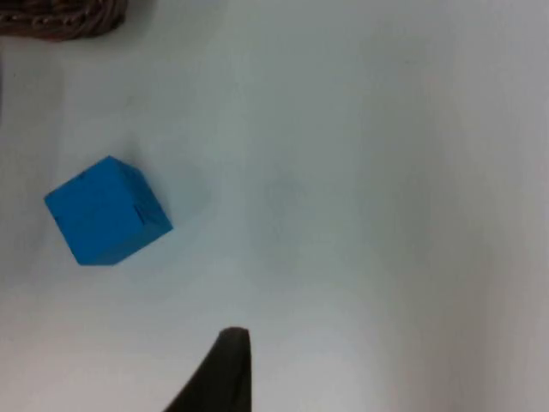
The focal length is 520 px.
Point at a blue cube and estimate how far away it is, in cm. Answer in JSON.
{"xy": [105, 211], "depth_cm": 31.5}
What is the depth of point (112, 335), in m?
0.359
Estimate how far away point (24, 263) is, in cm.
37.4
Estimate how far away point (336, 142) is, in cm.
34.8
